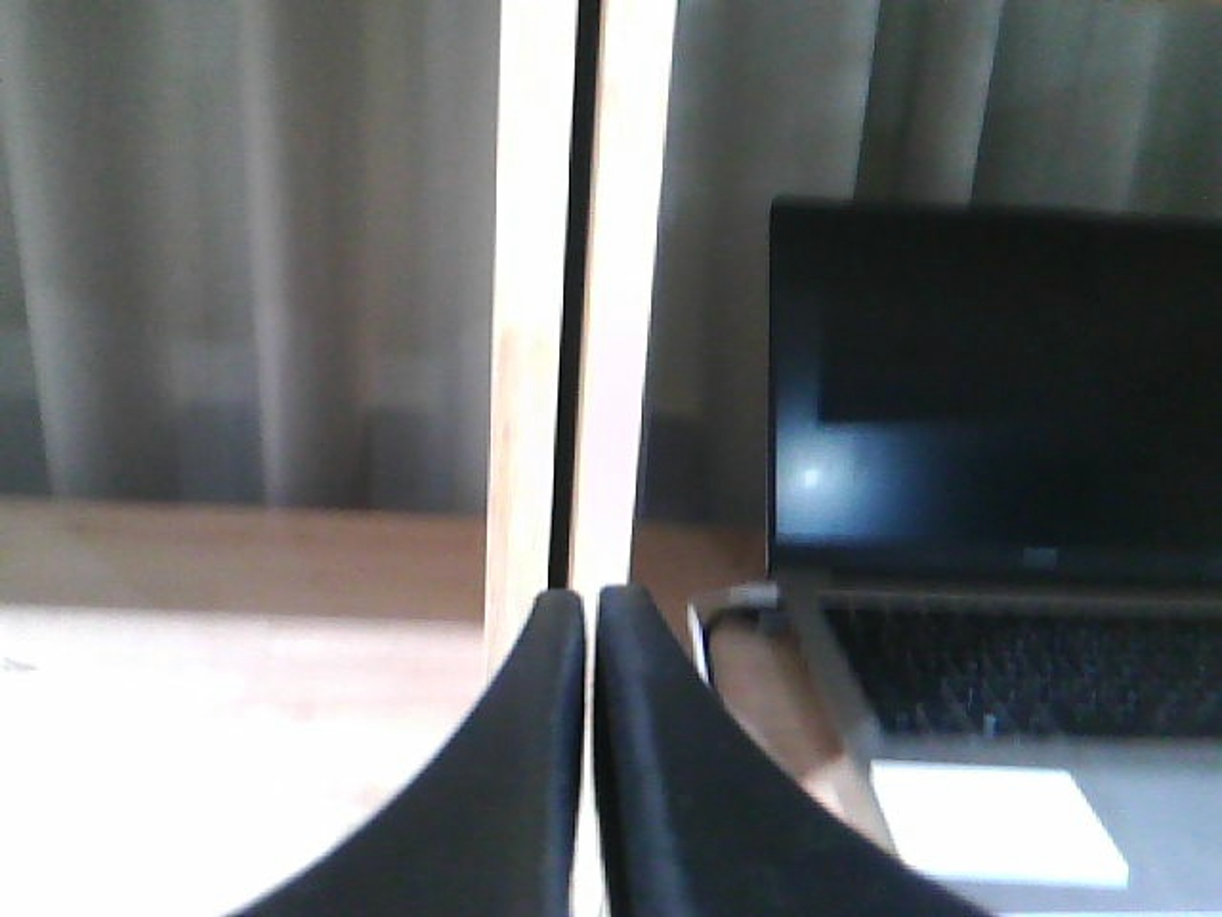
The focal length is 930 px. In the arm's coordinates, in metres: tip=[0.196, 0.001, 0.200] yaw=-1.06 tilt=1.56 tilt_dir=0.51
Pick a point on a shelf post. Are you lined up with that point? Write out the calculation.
Shelf post: pixel (556, 287)
Where the gripper would land, going straight down: (586, 651)
Offset right in the image ≈ -0.006 m
Offset up in the image ≈ 0.137 m
Image right, in the arm's axes = (cos(yaw), sin(yaw)) = (cos(-1.06), sin(-1.06)) = (0.489, -0.872)
Image up, in the arm's axes = (-sin(yaw), cos(yaw)) = (0.872, 0.489)
Move = offset right × image right + offset up × image up = -0.006 × (0.489, -0.872) + 0.137 × (0.872, 0.489) = (0.117, 0.072) m
Target = tip + move = (0.196, 0.001) + (0.117, 0.072) = (0.313, 0.073) m
Length of the move = √(0.117² + 0.072²) = 0.137 m
Lined up (within 0.02 m)? 0.137 ≥ 0.02, so no
